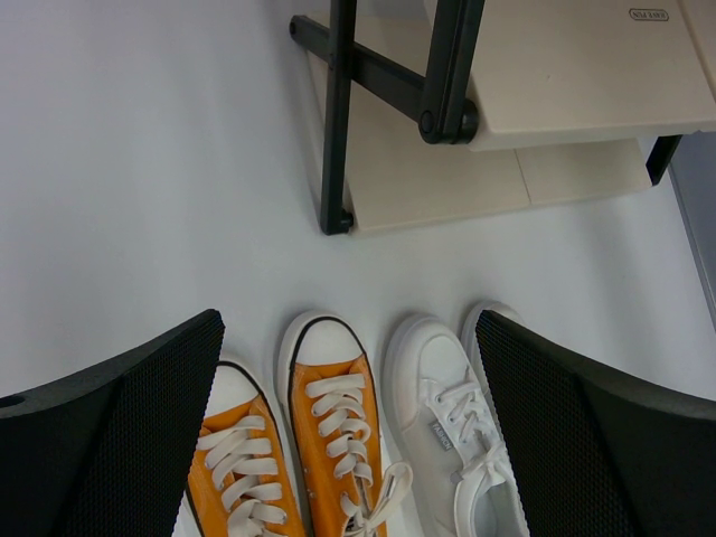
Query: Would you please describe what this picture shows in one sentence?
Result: A pair of orange sneakers and a pair of white shoes sit on a pale surface below a beige rack with a black frame, with dark gripper fingers at the lower edges.
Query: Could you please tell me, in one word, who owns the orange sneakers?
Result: Unknown
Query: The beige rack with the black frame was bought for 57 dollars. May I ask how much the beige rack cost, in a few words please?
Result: 57 dollars
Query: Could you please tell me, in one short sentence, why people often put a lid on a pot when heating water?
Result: A lid keeps the heat in, so the water boils sooner.
Query: Measure the straight-line distance from the orange shoes near (x=336, y=436) to the spot at (x=364, y=253). Use meters. A rough figure will do. Number only.
Result: 0.19
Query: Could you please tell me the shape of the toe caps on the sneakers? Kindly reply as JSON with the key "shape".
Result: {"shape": "rounded"}
